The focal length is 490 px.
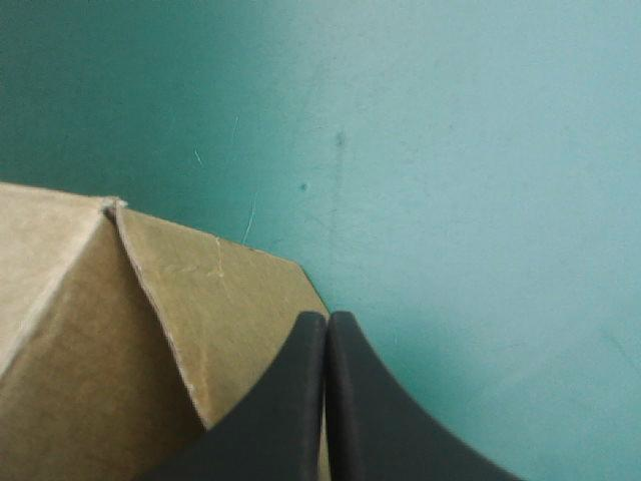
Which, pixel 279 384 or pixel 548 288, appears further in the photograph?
pixel 548 288

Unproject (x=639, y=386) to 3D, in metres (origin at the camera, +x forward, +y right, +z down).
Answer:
(0.250, 0.160, 0.085)

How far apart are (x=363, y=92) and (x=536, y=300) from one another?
159 mm

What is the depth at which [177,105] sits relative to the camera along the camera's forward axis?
335mm

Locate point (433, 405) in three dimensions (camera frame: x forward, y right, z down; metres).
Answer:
(0.265, 0.060, 0.100)

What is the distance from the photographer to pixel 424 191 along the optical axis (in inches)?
11.46

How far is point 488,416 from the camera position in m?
0.259

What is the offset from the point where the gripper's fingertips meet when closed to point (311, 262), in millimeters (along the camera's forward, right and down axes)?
(171, -6, -5)

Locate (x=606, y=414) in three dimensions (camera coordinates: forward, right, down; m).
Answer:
(0.250, 0.144, 0.099)

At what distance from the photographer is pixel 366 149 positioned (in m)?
0.304

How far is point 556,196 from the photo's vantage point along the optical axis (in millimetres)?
277

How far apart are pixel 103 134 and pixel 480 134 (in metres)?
0.246

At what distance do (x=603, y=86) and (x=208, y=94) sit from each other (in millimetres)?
241

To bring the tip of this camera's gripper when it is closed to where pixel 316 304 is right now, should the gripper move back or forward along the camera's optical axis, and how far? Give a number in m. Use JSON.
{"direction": "forward", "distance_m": 0.144}

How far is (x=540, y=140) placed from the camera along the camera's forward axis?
0.937 feet

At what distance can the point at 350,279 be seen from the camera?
287 mm

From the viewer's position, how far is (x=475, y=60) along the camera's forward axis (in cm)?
30.4

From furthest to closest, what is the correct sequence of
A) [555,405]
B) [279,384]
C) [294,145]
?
[294,145], [555,405], [279,384]

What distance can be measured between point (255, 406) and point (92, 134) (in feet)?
1.025

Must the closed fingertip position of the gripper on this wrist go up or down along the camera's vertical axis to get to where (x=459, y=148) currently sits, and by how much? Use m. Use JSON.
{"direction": "up", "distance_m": 0.073}

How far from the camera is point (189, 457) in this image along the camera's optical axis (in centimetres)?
6.3

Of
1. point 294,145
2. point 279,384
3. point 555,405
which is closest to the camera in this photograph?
point 279,384

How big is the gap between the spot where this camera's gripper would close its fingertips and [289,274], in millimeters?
134

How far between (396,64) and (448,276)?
136mm

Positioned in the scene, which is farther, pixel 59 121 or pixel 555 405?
pixel 59 121

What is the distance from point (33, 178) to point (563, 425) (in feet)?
1.167
